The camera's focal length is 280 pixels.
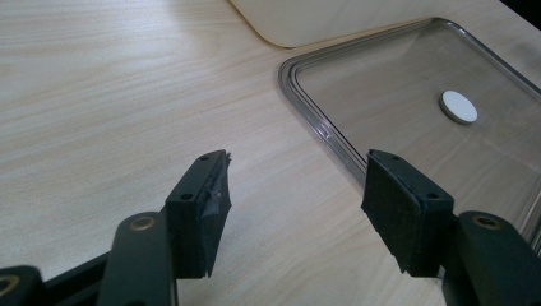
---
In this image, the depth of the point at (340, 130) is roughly 19 cm.
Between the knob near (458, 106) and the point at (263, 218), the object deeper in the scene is the knob near (458, 106).
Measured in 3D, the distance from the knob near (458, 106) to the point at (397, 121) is 8 cm.
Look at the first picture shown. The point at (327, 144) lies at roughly 18 cm from the camera.
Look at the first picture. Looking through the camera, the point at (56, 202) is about 12 cm away.
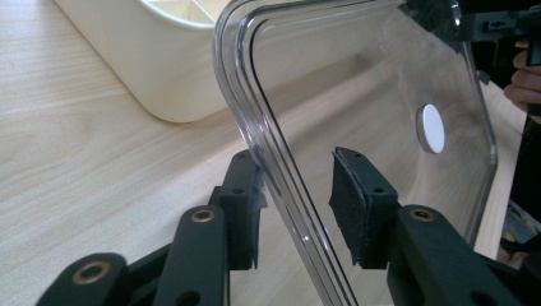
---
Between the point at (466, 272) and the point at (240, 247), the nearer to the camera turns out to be the point at (466, 272).
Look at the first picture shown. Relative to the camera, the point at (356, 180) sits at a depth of 18 cm.
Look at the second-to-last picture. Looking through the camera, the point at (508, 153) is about 24 cm away.
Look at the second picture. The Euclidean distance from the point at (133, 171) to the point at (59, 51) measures 10 cm.
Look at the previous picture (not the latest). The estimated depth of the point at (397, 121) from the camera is 22 cm.
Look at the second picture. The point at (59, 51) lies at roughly 18 cm from the camera.
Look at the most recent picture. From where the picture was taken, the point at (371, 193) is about 8 cm away.
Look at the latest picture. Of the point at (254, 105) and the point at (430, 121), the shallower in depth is the point at (254, 105).
